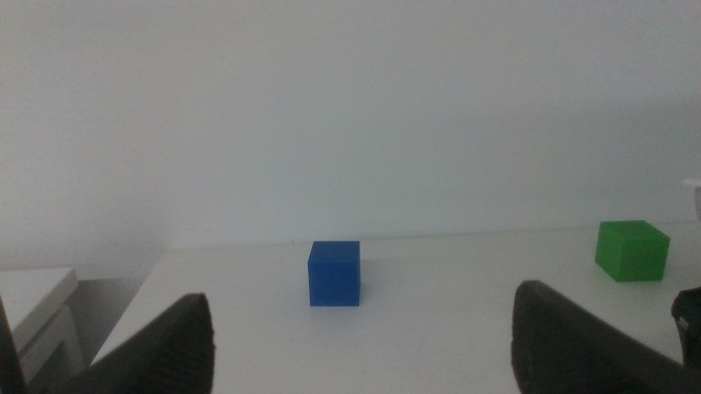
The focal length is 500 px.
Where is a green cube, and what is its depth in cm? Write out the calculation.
Position in the image: (633, 251)
Edges: (632, 220), (632, 281)
Size in the image = 281 - 220 = 61 px
True size ~ 7.0 cm
Depth = focal length * true size / size in the image = 500 * 7.0 / 61 = 57.4 cm
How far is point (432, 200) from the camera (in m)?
0.66
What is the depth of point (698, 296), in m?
0.30
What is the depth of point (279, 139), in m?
0.62
